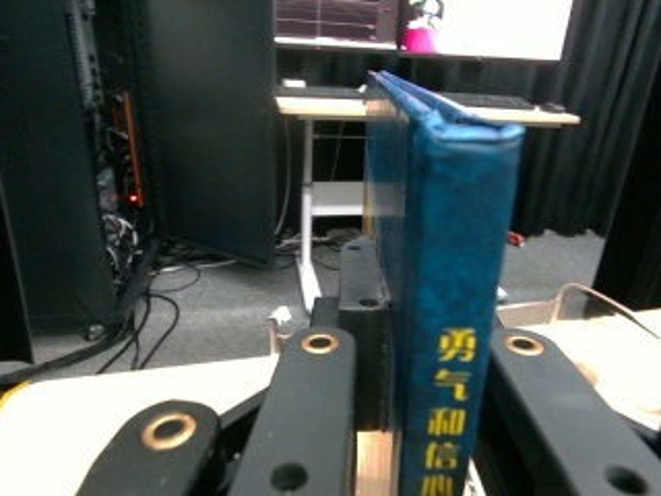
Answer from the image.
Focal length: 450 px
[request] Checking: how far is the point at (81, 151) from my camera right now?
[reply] 4 ft
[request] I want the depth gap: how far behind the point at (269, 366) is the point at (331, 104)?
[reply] 3 ft
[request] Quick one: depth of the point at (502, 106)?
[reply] 5 ft
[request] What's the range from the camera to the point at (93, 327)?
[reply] 5 ft
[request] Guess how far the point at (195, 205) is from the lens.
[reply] 6 ft
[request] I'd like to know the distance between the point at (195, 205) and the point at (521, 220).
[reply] 5 ft
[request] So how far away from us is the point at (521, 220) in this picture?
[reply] 8 ft
